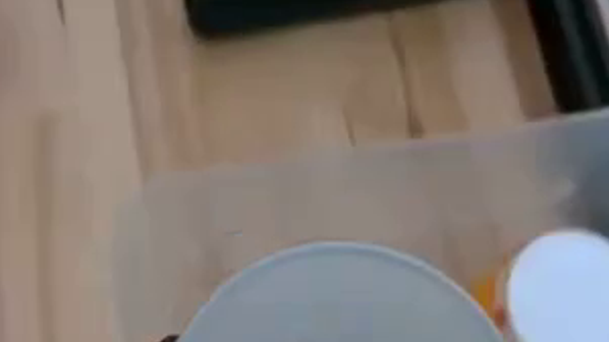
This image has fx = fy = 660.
The point at (104, 308) nearer to the lens than the point at (485, 94)?
yes
Can you tell how far the point at (143, 121) is from the camera? Report lengths in centimetres.
approximately 26.5 cm
Which one is less deep in the scene, the point at (210, 318) or the point at (335, 3)?
the point at (210, 318)
Could you check if the point at (601, 60) is closer to the camera than 10 cm?
no
In this picture, how far from the camera is the point at (80, 137)? Report lengths in centimetres.
approximately 25.9 cm
